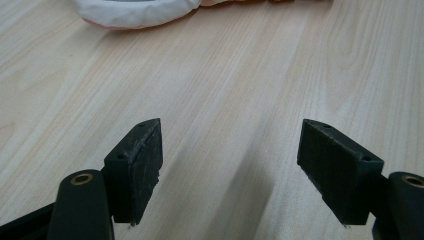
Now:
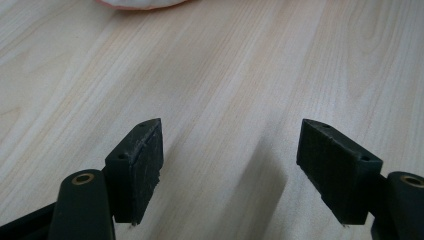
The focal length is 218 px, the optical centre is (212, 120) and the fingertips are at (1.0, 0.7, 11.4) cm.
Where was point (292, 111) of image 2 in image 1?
[275, 124]
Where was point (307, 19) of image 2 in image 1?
[289, 37]
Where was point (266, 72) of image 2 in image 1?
[250, 87]
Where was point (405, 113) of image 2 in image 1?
[381, 124]
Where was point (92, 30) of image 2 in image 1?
[86, 49]
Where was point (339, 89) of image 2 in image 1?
[319, 102]
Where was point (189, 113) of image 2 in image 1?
[177, 127]
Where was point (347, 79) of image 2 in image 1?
[327, 93]
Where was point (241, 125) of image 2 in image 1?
[226, 138]
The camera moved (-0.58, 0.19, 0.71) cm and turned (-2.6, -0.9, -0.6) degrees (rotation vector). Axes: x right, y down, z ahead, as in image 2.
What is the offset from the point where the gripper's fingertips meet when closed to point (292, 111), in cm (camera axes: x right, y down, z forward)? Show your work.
Match in image 1: (275, 124)
Lens distortion: small
Corrected for the turn = (275, 124) rotated by (2.6, 0.9, 0.6) degrees = (279, 115)
Shift in x = 279 - 292 = -13 px
Pixels from centre = 279 - 212 = 67 px
Depth = (focal length * move right - pixels from centre * move ahead) / shift = (218 * (-0.58) - 67 * 0.71) / (-13) = (-126.44 - 47.57) / (-13) = -174.01 / (-13) = 13.4 cm
Right of the camera = (x - centre x) * depth / focal length = (292 - 212) * 13.4 / 218 = 4.9 cm
Down from the camera = (y - centre y) * depth / focal length = (111 - 120) * 13.4 / 218 = -0.6 cm
From the fingertips = (right, down, depth) - fingertips = (4.9, -0.6, 13.4) - (1.0, 0.7, 11.4) = (3.9, -1.3, 2.0) cm
Between the fingers? no
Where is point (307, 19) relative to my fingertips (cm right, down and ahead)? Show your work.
Match in image 1: (289, 37)
Lens distortion: small
Corrected for the turn = (289, 37) rotated by (2.6, 0.9, 0.6) degrees = (295, 26)
Shift in x = 295 - 307 = -12 px
Pixels from centre = 295 - 212 = 83 px
Depth = (focal length * move right - pixels from centre * move ahead) / shift = (218 * (-0.58) - 83 * 0.71) / (-12) = (-126.44 - 58.93) / (-12) = -185.37 / (-12) = 15.4 cm
Right of the camera = (x - centre x) * depth / focal length = (307 - 212) * 15.4 / 218 = 6.7 cm
Down from the camera = (y - centre y) * depth / focal length = (19 - 120) * 15.4 / 218 = -7.1 cm
From the fingertips = (right, down, depth) - fingertips = (6.7, -7.1, 15.4) - (1.0, 0.7, 11.4) = (5.7, -7.8, 4.0) cm
Between the fingers? no
